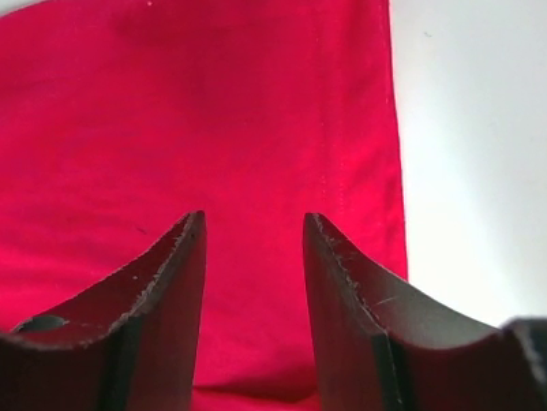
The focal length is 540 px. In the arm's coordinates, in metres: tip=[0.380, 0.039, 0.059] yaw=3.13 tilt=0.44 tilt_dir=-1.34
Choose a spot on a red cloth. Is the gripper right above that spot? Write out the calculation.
Red cloth: at (15, 152)
Spot straight below the gripper: (266, 160)
Gap right in the picture ≈ -0.090 m
Gap up in the picture ≈ 0.000 m
Picture right, in the arm's axes = (cos(yaw), sin(yaw)) = (cos(3.13), sin(3.13)) = (-1.000, 0.012)
Picture up, in the arm's axes = (-sin(yaw), cos(yaw)) = (-0.012, -1.000)
Move = gap right · picture right + gap up · picture up = -0.090 · (-1.000, 0.012) + 0.000 · (-0.012, -1.000) = (0.090, -0.001) m
New position = tip + move = (0.380, 0.039) + (0.090, -0.001) = (0.470, 0.038) m
Distance to move = √(0.090² + (-0.001)²) = 0.090 m
Lined up (within 0.02 m)? 0.090 ≥ 0.02, so no
